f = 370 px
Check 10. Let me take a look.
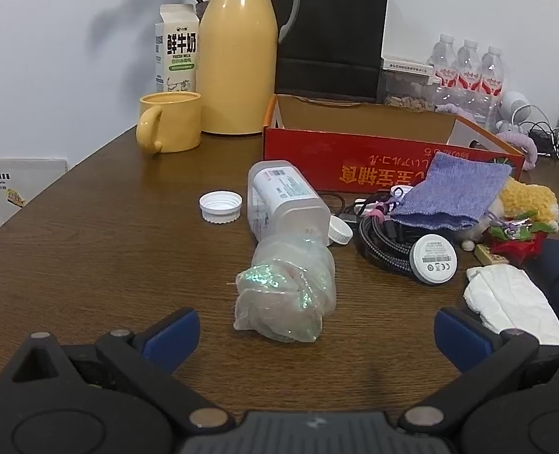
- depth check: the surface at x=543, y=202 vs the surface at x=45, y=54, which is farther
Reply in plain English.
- It would be the surface at x=45, y=54.
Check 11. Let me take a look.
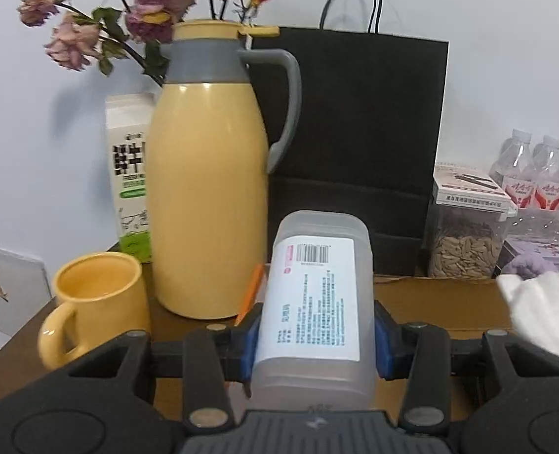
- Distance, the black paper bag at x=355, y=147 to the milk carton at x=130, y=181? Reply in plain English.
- Straight line: 30.0 cm.
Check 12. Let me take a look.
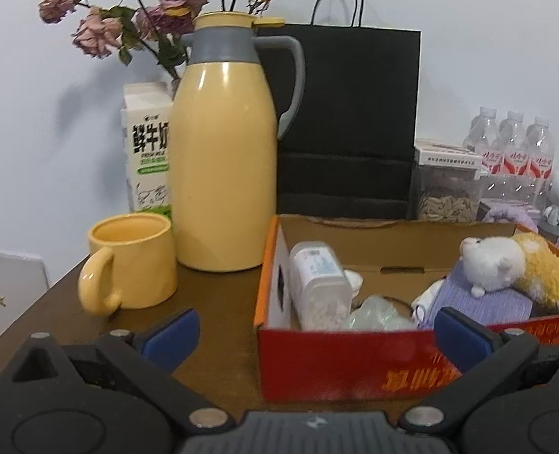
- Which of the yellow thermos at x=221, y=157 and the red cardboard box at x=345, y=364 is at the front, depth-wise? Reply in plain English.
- It's the red cardboard box.
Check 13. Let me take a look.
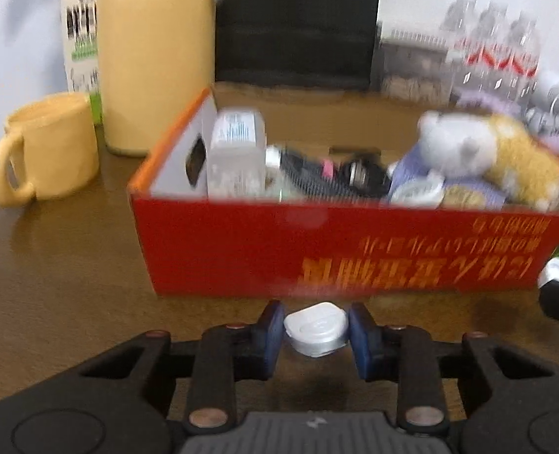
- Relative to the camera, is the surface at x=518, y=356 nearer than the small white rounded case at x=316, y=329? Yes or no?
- yes
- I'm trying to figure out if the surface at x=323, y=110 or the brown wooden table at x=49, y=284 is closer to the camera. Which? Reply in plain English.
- It's the brown wooden table at x=49, y=284.
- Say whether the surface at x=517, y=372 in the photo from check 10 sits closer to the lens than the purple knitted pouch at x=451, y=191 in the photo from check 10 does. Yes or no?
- yes
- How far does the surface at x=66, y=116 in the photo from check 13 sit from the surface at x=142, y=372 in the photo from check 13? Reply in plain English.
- Estimated: 29.5 cm.
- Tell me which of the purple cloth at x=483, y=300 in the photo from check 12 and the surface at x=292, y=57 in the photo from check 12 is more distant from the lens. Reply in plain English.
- It would be the surface at x=292, y=57 in the photo from check 12.
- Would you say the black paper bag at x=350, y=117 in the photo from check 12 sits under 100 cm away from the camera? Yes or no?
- yes
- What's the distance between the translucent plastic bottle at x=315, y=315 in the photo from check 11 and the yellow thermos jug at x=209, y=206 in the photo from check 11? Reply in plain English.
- Just about 26.7 cm.
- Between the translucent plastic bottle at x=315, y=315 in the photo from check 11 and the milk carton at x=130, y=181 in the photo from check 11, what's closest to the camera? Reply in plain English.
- the translucent plastic bottle
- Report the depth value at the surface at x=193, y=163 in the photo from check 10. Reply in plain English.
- It's 49.0 cm away.
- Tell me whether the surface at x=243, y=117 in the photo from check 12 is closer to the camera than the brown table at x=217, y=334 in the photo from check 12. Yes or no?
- no
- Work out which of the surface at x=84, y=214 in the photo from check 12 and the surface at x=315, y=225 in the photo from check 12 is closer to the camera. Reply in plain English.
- Looks like the surface at x=315, y=225 in the photo from check 12.
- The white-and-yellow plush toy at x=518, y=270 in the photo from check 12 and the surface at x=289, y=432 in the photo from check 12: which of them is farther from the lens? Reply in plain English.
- The white-and-yellow plush toy at x=518, y=270 in the photo from check 12, by depth.
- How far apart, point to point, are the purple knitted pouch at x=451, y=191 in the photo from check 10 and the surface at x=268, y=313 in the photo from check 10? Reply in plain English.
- roughly 23.6 cm
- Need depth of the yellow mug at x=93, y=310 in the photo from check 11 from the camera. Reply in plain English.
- Roughly 30.1 cm from the viewpoint.
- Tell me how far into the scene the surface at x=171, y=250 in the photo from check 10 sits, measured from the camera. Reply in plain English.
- The depth is 30.6 cm.
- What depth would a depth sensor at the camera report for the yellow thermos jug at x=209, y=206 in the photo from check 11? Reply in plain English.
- The depth is 36.0 cm.
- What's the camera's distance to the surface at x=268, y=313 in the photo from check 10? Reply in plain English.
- Maybe 19.6 cm.
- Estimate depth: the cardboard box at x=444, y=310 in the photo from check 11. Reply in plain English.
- 37.5 cm, roughly.
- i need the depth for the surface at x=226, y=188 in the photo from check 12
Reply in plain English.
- Maybe 42.3 cm.
